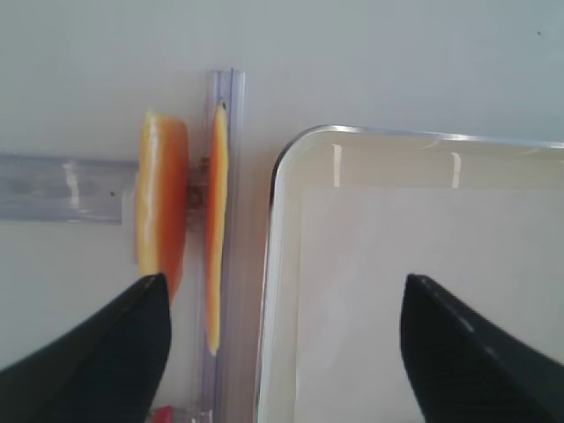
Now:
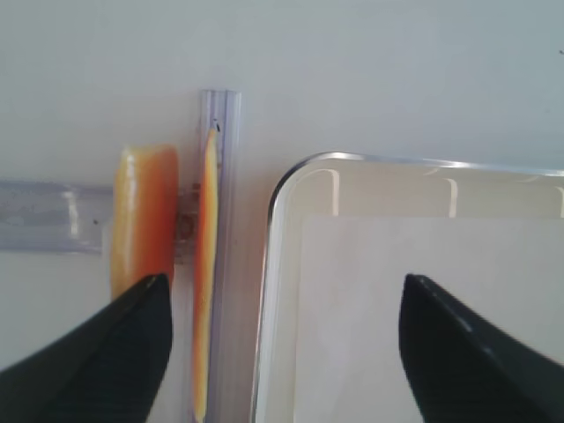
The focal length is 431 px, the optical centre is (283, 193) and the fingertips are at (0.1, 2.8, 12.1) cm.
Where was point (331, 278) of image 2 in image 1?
[332, 246]
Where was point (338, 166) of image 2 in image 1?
[338, 138]
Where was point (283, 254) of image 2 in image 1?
[285, 223]
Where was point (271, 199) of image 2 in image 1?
[273, 171]
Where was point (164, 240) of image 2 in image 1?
[177, 208]
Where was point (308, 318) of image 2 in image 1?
[310, 284]
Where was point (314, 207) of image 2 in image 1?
[315, 178]
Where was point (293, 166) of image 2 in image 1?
[293, 138]
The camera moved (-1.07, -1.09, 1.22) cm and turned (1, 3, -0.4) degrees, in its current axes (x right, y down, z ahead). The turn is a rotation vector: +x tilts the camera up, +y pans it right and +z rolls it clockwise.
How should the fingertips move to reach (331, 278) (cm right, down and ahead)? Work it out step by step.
In image 1: (332, 246)
Lens distortion: small
Without the rotation = (332, 246) rotated by (-1, -3, 0.4) degrees = (309, 254)
Parallax in y = 254 - 278 = -24 px
Pixels from centre = 254 - 193 = 61 px
Depth = (focal length * move down - pixels from centre * move ahead) / parallax = (431 * (-1.09) - 61 * 1.22) / (-24) = (-469.79 - 74.42) / (-24) = -544.21 / (-24) = 22.7 cm
Right of the camera = (x - centre x) * depth / focal length = (331 - 283) * 22.7 / 431 = 2.5 cm
Down from the camera = (y - centre y) * depth / focal length = (278 - 193) * 22.7 / 431 = 4.5 cm
Offset = (right, down, depth) - fingertips = (2.5, 4.5, 22.7) - (0.1, 2.8, 12.1) = (2.4, 1.7, 10.6) cm
Between the fingers? no
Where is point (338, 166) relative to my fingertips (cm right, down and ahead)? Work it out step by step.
In image 1: (338, 138)
Lens distortion: small
Without the rotation = (338, 138) rotated by (-1, -3, 0.4) degrees = (315, 146)
Parallax in x = 315 - 338 = -23 px
Pixels from centre = 315 - 283 = 32 px
Depth = (focal length * move right - pixels from centre * move ahead) / parallax = (431 * (-1.07) - 32 * 1.22) / (-23) = (-461.17 - 39.04) / (-23) = -500.21 / (-23) = 21.7 cm
Right of the camera = (x - centre x) * depth / focal length = (338 - 283) * 21.7 / 431 = 2.8 cm
Down from the camera = (y - centre y) * depth / focal length = (166 - 193) * 21.7 / 431 = -1.4 cm
Offset = (right, down, depth) - fingertips = (2.8, -1.4, 21.7) - (0.1, 2.8, 12.1) = (2.7, -4.2, 9.6) cm
Between the fingers? no
